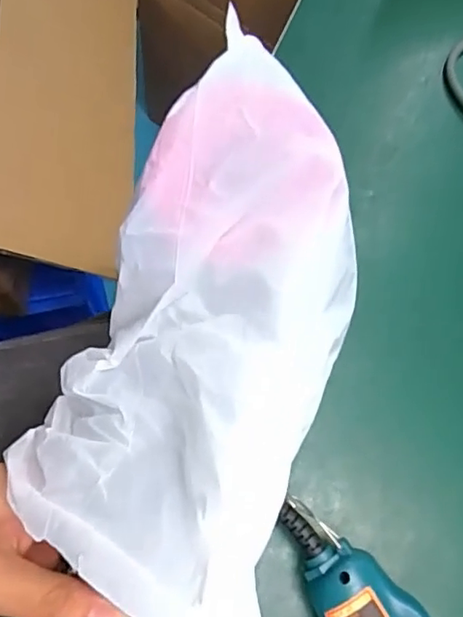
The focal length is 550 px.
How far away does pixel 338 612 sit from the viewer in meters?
0.24

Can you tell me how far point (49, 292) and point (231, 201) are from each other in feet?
2.07

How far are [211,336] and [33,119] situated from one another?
1.03 metres

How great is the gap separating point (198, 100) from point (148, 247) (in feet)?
0.21

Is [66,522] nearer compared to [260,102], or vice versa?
[66,522]

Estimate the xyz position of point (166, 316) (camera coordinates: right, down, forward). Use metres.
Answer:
(-0.026, 0.003, 0.222)

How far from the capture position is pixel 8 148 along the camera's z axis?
3.770ft

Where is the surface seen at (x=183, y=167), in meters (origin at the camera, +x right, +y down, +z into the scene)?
(-0.019, -0.055, 0.224)

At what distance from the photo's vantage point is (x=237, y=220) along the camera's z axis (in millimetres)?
217

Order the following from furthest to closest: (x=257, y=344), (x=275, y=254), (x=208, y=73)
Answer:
(x=208, y=73) → (x=275, y=254) → (x=257, y=344)

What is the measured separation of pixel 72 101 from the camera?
1.07 metres

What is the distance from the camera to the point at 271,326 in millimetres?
193

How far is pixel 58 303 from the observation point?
808 millimetres

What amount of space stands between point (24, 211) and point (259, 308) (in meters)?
1.14

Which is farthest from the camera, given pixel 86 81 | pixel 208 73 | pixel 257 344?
pixel 86 81

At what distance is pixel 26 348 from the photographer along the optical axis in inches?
21.29

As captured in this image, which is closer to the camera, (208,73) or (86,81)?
(208,73)

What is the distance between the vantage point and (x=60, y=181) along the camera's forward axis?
1.20m

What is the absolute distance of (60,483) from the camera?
0.21 m

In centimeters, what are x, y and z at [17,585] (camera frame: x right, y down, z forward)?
(-8.2, 10.6, 21.1)

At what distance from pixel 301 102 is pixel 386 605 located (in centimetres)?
22.8

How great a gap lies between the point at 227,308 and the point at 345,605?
151 millimetres

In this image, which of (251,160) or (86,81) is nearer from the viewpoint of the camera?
(251,160)
